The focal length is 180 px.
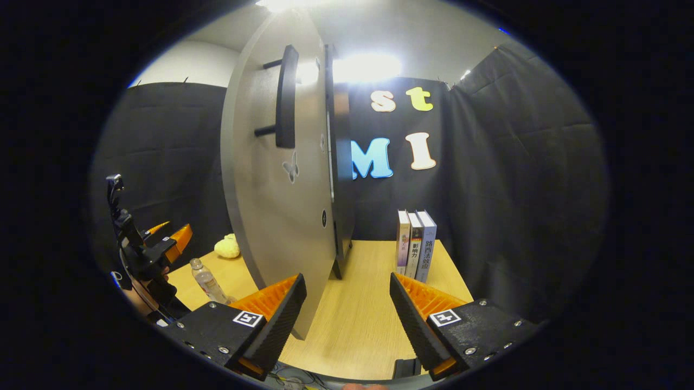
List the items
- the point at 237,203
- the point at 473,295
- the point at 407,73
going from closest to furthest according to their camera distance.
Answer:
1. the point at 237,203
2. the point at 473,295
3. the point at 407,73

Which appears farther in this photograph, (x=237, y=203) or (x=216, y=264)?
(x=216, y=264)

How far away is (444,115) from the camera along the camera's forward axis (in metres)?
0.96

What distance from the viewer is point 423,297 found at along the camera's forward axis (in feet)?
0.31

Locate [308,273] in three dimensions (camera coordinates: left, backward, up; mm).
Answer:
(69, -274, -147)

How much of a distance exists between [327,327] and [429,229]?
1.332 ft

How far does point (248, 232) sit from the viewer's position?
0.13 m

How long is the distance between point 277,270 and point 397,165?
0.96m

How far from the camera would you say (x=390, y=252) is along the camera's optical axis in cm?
72.7

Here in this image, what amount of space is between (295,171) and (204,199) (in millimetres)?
1123

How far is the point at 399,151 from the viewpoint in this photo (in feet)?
3.28

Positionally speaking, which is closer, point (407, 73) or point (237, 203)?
point (237, 203)

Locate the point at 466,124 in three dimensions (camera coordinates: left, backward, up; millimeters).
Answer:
(-742, -803, 532)

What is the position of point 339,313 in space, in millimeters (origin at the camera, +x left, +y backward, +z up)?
(24, -389, -366)

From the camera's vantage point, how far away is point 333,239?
491mm

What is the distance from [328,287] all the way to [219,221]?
3.129 feet

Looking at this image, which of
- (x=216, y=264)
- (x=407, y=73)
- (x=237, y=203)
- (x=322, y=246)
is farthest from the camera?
(x=407, y=73)

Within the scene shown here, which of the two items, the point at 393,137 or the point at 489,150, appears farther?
the point at 393,137

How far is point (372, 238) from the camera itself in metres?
1.01

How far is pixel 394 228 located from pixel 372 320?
697 mm

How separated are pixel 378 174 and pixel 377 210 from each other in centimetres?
24.6

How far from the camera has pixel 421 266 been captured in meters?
0.48

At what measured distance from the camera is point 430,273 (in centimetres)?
54.1
